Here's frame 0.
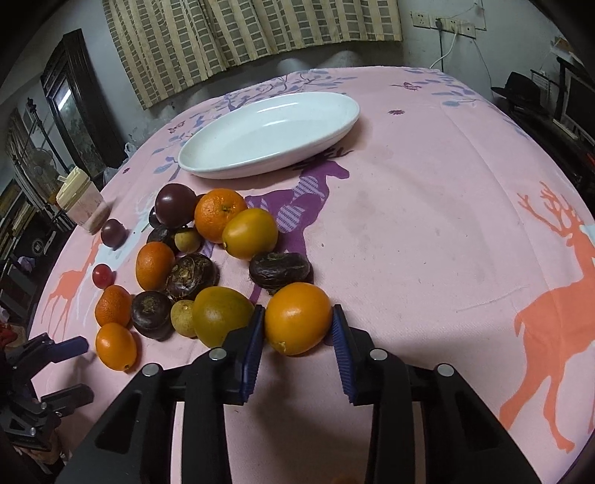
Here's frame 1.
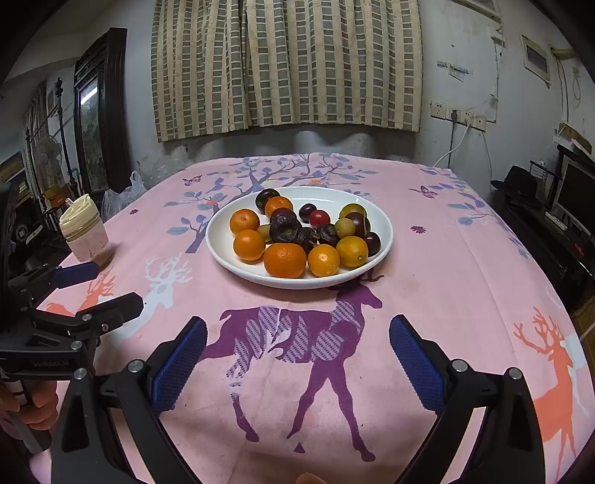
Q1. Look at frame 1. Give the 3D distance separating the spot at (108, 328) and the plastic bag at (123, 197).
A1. Around 51.5 inches, point to point.

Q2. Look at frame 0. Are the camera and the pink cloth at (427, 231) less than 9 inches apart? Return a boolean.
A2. True

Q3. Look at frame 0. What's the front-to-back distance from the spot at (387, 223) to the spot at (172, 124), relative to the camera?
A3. Estimated 15.8 inches.

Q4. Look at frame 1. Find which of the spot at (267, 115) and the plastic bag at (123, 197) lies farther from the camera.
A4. The plastic bag at (123, 197) lies farther out.

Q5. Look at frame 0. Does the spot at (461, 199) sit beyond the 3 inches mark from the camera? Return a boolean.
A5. True

